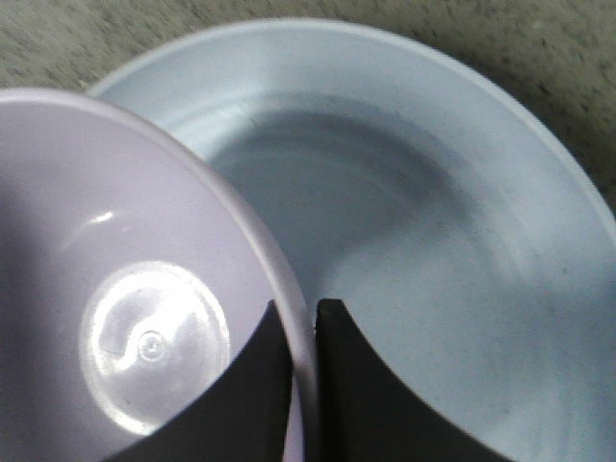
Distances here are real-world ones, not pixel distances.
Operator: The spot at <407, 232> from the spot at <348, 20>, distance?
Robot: 3.1 inches
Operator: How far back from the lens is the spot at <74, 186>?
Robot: 5.3 inches
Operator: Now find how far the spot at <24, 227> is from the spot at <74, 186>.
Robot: 0.9 inches
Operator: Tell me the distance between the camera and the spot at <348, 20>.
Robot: 6.6 inches
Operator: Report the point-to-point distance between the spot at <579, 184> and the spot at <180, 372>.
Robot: 4.9 inches
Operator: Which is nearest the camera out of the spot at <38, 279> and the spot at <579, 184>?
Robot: the spot at <579, 184>
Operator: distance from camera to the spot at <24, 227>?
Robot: 5.6 inches
